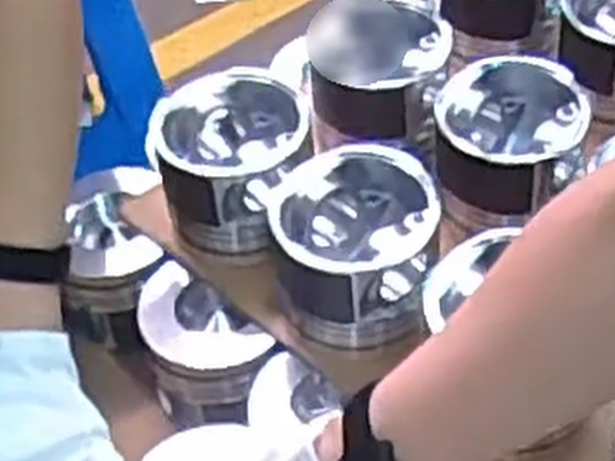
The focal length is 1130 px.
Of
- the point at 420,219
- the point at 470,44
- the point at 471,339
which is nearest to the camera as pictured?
the point at 471,339

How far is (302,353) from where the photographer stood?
80.3 cm

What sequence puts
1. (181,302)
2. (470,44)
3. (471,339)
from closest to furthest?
1. (471,339)
2. (181,302)
3. (470,44)

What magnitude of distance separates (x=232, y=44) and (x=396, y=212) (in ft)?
2.53

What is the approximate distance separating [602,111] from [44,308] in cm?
45.7

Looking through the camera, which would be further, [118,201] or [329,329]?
[118,201]

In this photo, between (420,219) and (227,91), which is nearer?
(420,219)

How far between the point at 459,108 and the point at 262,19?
0.76 meters

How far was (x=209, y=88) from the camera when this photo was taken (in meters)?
0.85

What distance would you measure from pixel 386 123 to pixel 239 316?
0.20 meters

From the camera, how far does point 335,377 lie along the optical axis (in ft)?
2.60

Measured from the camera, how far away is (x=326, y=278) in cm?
72.6

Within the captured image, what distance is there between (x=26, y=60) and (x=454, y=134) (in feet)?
1.00

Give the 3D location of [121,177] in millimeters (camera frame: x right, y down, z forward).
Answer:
(-148, -44, 932)

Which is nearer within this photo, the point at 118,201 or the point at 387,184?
the point at 387,184

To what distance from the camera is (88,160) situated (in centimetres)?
112.6

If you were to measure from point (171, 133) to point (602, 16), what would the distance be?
36.4 centimetres

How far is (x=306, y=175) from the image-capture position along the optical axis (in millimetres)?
787

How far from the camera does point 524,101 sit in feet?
2.81

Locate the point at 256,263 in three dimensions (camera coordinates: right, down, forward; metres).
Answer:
(-0.036, 0.024, 0.835)

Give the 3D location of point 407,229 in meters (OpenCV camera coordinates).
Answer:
(0.067, -0.001, 0.747)

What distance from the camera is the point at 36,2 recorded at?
700mm

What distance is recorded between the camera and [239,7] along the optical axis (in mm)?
1561
